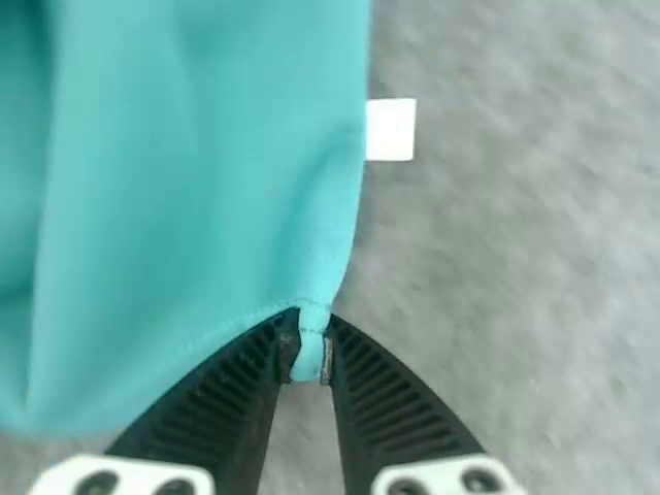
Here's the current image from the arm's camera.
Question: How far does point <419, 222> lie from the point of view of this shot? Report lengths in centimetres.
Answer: 13.0 centimetres

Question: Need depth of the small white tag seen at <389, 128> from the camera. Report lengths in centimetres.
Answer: 12.0 centimetres

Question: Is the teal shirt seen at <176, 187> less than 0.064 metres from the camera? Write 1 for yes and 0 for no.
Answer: 0

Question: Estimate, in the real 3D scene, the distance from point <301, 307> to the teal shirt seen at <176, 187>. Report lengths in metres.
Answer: 0.044 metres

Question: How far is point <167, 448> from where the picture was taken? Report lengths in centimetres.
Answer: 8.1 centimetres

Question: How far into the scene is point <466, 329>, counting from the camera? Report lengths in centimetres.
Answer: 14.3 centimetres

